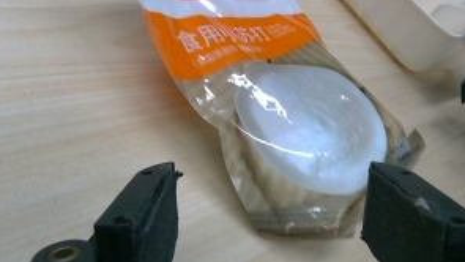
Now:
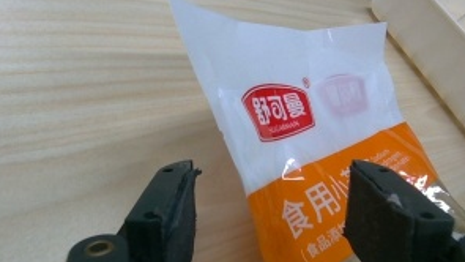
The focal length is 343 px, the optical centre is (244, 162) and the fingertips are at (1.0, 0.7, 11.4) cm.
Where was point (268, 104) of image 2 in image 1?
out of view
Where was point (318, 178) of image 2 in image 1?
[208, 23]
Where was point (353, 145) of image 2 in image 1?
[250, 18]
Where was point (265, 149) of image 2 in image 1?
out of view
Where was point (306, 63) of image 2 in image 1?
out of view
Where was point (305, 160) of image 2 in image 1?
[201, 14]
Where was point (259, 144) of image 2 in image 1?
out of view
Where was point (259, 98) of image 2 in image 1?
out of view
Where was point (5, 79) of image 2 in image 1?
out of view
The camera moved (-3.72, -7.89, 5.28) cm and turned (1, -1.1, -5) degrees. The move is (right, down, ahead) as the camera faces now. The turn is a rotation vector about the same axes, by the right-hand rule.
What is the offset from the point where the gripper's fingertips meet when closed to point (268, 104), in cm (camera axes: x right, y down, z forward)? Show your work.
Same point in image 1: out of view, so can't triangulate
Depth by eye ≈ 13.5 cm
Right of the camera = (x - centre x) × depth / focal length = (268 - 244) × 13.5 / 343 = 0.9 cm
Down from the camera = (y - centre y) × depth / focal length = (104 - 162) × 13.5 / 343 = -2.3 cm
Offset = (right, down, depth) - fingertips = (0.9, -2.3, 13.5) - (1.0, 0.7, 11.4) = (-0.1, -3.0, 2.1) cm
Between the fingers? no
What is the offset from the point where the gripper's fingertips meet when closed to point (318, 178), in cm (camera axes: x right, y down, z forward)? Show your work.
Same point in image 1: (208, 23)
Lens distortion: small
With the camera's turn undone = (208, 23) rotated by (-1, 1.1, 5) degrees = (227, 28)
Parallax in y = 28 - 178 = -150 px
Pixels from centre = 28 - 162 = -134 px
Depth = (focal length × move down - pixels from centre × move ahead) / parallax = (343 × (-7.89) - (-134) × 5.28) / (-150) = (-2706.27 - (-707.52)) / (-150) = -1998.75 / (-150) = 13.3 cm
Right of the camera = (x - centre x) × depth / focal length = (318 - 244) × 13.3 / 343 = 2.9 cm
Down from the camera = (y - centre y) × depth / focal length = (178 - 162) × 13.3 / 343 = 0.6 cm
Offset = (right, down, depth) - fingertips = (2.9, 0.6, 13.3) - (1.0, 0.7, 11.4) = (1.9, -0.1, 1.9) cm
Between the fingers? no
